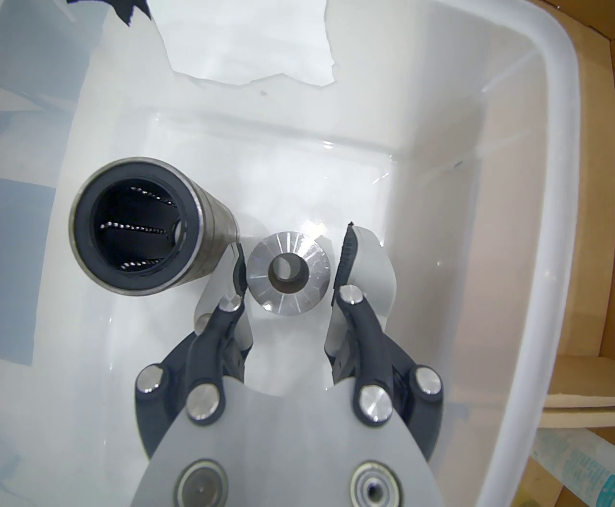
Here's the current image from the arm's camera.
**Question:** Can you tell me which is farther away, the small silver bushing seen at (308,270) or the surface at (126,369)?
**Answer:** surface at (126,369)

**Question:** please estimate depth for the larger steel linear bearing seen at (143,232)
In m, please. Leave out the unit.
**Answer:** 0.110

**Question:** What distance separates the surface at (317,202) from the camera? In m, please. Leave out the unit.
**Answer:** 0.157

